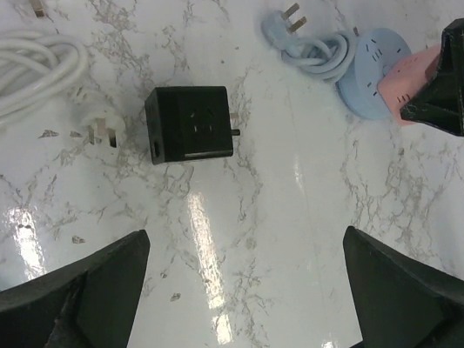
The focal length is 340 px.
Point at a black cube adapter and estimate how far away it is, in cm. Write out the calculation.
Location: (188, 117)
Endpoints: (188, 87), (196, 159)
Apparent size = √((196 − 188)² + (159 − 87)²) = 72 px
Actual size ≈ 5.7 cm
Depth = focal length × actual size ÷ apparent size = 340 × 5.7 ÷ 72 = 26.9 cm
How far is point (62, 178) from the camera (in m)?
0.28
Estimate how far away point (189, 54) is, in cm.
32.7
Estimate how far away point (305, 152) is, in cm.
38.9
